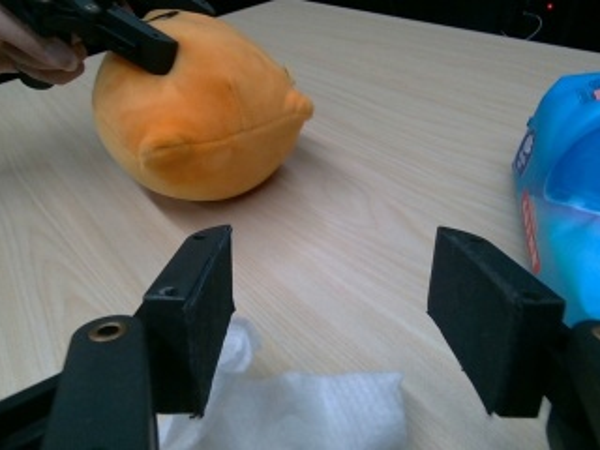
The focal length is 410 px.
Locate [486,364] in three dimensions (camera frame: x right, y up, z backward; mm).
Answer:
(36, -27, -78)

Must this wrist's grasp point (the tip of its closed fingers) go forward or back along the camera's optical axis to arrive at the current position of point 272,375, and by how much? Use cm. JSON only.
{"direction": "forward", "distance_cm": 6.4}

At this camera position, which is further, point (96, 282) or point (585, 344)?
point (96, 282)

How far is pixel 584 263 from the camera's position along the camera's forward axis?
152mm

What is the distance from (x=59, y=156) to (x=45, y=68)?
11.7 centimetres

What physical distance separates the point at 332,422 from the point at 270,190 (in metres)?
0.173

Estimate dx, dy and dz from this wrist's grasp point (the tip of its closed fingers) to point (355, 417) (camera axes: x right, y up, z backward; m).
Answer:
(0.014, -0.066, -0.042)

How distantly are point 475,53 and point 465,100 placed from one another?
0.126 meters

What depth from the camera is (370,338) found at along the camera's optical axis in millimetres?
195

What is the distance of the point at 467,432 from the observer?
160 millimetres

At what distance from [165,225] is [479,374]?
230mm

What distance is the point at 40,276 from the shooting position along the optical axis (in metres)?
0.244

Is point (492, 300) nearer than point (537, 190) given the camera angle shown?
Yes

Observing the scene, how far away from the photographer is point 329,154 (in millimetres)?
322

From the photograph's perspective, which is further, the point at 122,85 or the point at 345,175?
the point at 345,175

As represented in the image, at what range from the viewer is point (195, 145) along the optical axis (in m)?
0.225

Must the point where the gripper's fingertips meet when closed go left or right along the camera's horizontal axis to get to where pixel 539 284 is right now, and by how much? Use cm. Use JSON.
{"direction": "right", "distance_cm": 3.7}

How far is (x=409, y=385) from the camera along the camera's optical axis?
176 mm

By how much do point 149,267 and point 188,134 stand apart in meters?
0.084

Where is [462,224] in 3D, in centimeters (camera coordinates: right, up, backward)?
(9.8, 0.1, -24.9)

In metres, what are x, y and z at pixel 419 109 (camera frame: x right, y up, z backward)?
(0.106, 0.103, -0.365)

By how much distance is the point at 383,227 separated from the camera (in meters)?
0.252

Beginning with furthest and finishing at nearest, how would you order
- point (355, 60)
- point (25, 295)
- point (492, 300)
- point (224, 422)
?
point (355, 60) > point (25, 295) > point (224, 422) > point (492, 300)

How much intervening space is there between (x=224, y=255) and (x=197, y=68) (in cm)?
17.1

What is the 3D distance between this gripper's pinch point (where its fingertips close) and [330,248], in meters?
0.131

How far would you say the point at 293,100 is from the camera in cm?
25.0

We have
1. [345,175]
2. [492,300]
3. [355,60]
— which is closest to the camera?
[492,300]
